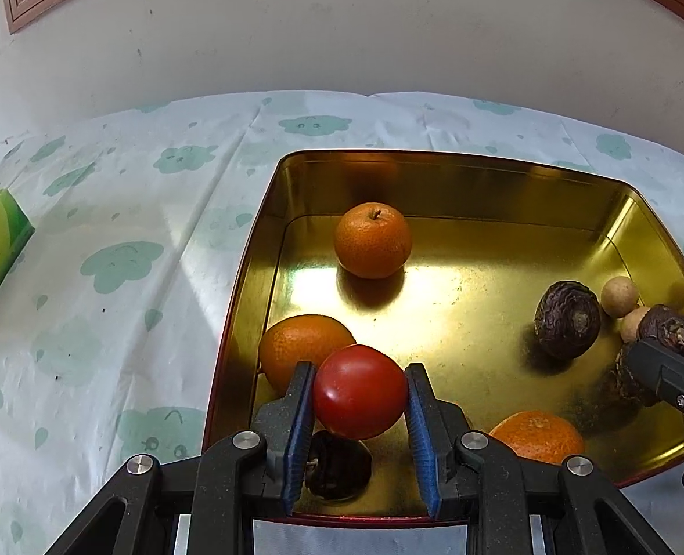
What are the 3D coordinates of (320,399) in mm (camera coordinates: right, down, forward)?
(-7, 36, 103)

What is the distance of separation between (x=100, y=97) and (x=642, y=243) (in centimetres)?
78.6

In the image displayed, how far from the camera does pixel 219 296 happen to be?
189mm

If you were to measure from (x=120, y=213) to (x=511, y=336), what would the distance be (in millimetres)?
286

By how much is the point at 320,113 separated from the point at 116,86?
1.460 feet

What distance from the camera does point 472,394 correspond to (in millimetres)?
150

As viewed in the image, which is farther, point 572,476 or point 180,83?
point 180,83

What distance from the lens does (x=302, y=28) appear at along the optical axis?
1.342 ft

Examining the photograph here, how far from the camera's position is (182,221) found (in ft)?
0.758

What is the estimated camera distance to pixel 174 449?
0.440 feet

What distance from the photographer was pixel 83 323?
0.176 metres

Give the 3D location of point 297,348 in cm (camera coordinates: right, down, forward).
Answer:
(-1.7, 2.7, 13.3)

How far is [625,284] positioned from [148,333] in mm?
269

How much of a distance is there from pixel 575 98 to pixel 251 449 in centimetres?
61.1

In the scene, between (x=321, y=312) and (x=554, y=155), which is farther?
(x=554, y=155)

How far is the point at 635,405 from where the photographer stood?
0.135 metres

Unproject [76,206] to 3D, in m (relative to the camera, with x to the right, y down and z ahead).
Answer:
(-0.244, -0.065, 0.256)

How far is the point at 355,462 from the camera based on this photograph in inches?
4.58

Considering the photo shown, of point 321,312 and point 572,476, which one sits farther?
point 321,312

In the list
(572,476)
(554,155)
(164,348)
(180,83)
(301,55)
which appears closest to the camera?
(572,476)

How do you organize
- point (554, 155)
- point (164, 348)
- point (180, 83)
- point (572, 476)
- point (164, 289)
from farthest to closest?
point (180, 83) → point (554, 155) → point (164, 289) → point (164, 348) → point (572, 476)

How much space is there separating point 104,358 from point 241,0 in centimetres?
48.6

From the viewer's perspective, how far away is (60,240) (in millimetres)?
227
